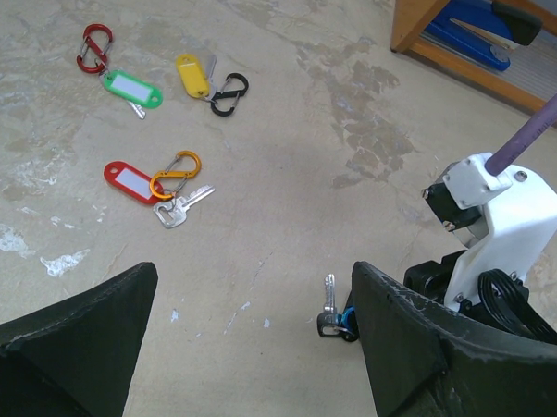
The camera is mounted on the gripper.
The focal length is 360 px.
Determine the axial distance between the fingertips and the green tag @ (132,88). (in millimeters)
Roughly 204 mm.
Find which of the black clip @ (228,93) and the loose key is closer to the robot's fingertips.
It would be the loose key.
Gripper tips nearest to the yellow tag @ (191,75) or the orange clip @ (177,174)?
Should be the orange clip.
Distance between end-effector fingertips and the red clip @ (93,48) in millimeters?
Close to 269 mm.
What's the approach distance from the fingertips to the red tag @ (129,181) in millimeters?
125 mm in the pointing direction.
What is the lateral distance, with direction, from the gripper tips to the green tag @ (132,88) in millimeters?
111 mm left.
